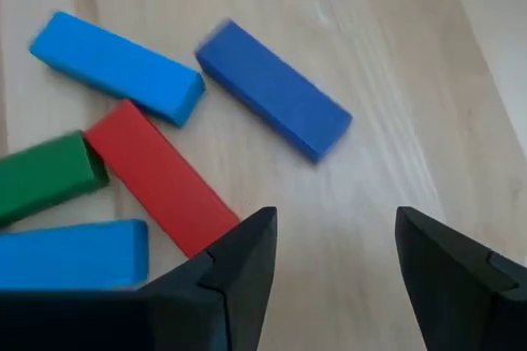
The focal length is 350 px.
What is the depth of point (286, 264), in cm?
14.9
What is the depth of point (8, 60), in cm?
16.9
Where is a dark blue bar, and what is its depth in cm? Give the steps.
Location: (272, 89)
Edge pixels: (210, 36), (336, 142)
Size in the image = √((336 − 210)² + (142 − 36)²) = 165 px
True size ≈ 7.6 cm
Distance = focal length × true size / size in the image = 350 × 7.6 / 165 = 16.1 cm
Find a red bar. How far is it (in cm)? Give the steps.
Location: (157, 180)
Edge pixels: (136, 199), (183, 158)
Size in the image = √((183 − 136)² + (199 − 158)²) = 62 px
True size ≈ 2.5 cm
Distance = focal length × true size / size in the image = 350 × 2.5 / 62 = 14.1 cm
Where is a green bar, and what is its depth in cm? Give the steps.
Location: (23, 184)
Edge pixels: (14, 154), (36, 212)
Size in the image = √((36 − 14)² + (212 − 154)²) = 62 px
True size ≈ 2.6 cm
Distance = focal length × true size / size in the image = 350 × 2.6 / 62 = 14.7 cm
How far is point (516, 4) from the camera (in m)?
0.186
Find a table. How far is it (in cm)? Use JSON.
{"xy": [334, 222], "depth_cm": 15.4}
